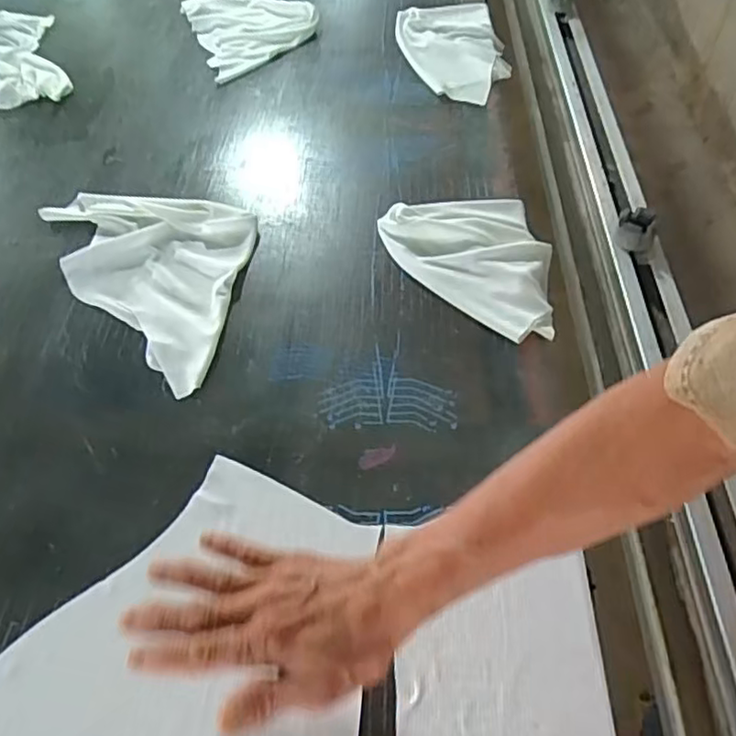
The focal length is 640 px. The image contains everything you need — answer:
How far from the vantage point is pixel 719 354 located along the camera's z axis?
32.3cm

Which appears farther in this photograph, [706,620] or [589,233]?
[589,233]

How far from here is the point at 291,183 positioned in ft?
2.495

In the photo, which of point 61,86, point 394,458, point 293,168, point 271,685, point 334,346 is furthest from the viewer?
point 61,86

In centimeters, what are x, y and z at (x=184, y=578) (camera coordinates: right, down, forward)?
(-12.1, 13.8, 43.1)

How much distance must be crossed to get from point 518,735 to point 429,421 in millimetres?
237

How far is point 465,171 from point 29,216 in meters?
0.522

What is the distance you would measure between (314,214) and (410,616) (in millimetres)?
475

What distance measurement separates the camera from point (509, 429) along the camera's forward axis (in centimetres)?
56.8

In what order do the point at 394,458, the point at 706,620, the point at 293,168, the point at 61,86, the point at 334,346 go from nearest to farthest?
the point at 706,620 → the point at 394,458 → the point at 334,346 → the point at 293,168 → the point at 61,86

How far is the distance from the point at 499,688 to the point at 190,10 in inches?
40.39

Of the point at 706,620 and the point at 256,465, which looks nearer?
the point at 706,620

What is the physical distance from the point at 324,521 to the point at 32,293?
0.409 metres

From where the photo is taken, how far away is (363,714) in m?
0.435

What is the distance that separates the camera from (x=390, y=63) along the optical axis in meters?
0.869

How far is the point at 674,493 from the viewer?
380 millimetres

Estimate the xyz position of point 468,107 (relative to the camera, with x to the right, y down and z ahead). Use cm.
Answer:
(13.5, -35.0, 83.6)

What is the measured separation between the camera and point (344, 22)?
0.929m

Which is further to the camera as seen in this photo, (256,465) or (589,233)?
(589,233)

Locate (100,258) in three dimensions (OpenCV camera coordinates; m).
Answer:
(-0.293, -0.119, 0.682)

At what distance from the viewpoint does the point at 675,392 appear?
1.169 feet

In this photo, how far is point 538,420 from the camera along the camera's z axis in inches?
22.64

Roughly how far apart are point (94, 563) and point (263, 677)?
0.663ft
